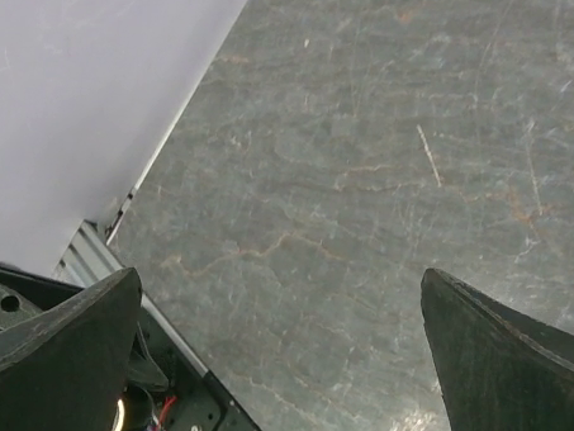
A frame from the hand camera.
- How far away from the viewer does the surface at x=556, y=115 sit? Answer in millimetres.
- 407 millimetres
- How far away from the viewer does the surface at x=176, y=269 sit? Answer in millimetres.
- 619 millimetres
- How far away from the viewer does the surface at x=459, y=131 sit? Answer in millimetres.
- 454 millimetres
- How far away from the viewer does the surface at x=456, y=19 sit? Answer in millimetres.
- 489 millimetres
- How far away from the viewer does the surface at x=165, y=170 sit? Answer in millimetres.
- 691 millimetres
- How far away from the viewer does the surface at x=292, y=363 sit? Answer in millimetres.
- 487 millimetres
